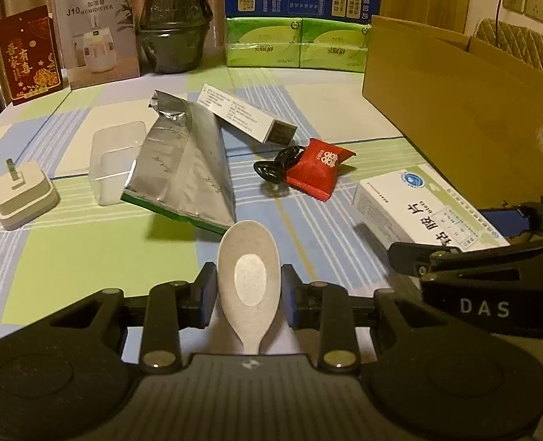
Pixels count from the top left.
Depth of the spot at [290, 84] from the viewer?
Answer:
That's 42.9cm.
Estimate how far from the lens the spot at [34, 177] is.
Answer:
Roughly 21.0cm from the viewpoint.
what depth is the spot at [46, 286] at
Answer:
16.5cm, roughly.
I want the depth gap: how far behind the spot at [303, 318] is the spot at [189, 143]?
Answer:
The spot at [189, 143] is 11.1cm farther back.
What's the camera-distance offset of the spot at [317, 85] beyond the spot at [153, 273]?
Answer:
About 25.0cm further away.
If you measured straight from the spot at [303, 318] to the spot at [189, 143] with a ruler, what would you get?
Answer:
Estimated: 15.8cm.
